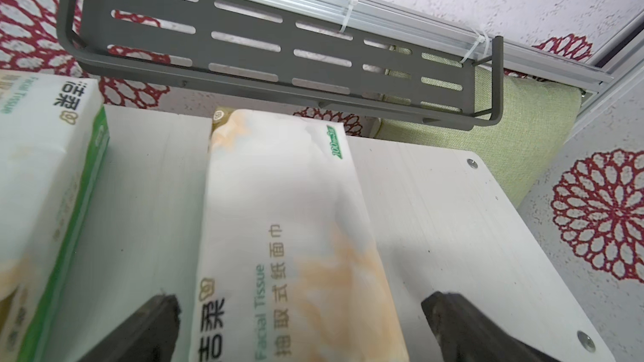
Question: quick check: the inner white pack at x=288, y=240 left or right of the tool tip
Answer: Should be left.

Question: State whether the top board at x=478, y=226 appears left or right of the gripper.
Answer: The top board at x=478, y=226? right.

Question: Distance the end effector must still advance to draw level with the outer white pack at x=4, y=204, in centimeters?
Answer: About 2.3 cm, forward only.

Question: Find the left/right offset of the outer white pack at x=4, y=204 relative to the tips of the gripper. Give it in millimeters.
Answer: From here, 114 mm to the left.

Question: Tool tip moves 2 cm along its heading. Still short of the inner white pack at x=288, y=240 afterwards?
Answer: yes

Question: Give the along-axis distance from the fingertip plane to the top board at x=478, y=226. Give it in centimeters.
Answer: Estimated 12.4 cm.

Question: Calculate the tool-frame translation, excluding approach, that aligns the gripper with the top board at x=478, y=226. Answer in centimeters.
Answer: It's 13.9 cm to the right and 7.7 cm down in the gripper's frame.

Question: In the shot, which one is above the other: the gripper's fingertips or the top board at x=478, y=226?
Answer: In the shot, the top board at x=478, y=226 is above the gripper's fingertips.

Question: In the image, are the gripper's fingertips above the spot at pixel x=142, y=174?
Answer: No.

